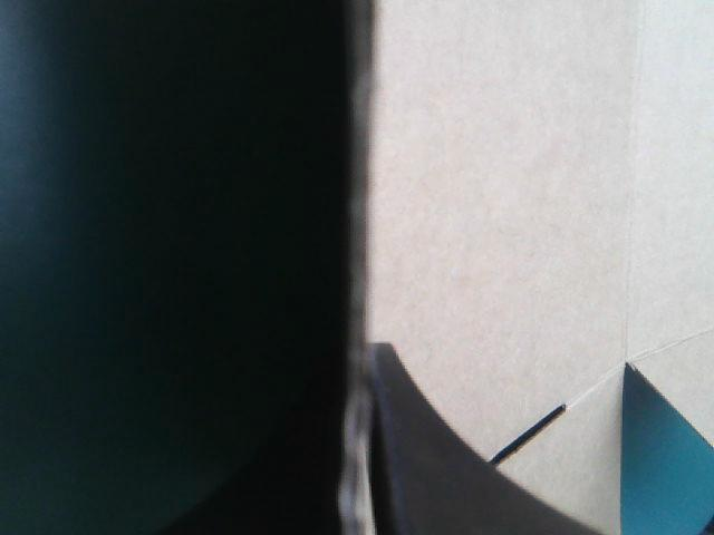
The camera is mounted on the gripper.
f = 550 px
Pixel (x=261, y=512) from pixel (x=398, y=436), distance?
[A] 45 mm
[B] 25 mm
B
How far does pixel (x=426, y=437) sit from pixel (x=494, y=486)?
[A] 14 mm
[B] 25 mm
A
what is distance of pixel (x=404, y=516) to the camera
[A] 26 mm
[B] 60 mm
[C] 40 mm
B
Please report the distance between the lens and pixel (x=426, y=437).
[A] 80 mm
[B] 21 mm
[C] 41 mm
[D] 157 mm
A
How much distance separates the camera from pixel (x=494, y=486)?
[A] 104 mm
[B] 160 mm
[C] 43 mm
[D] 67 mm
D
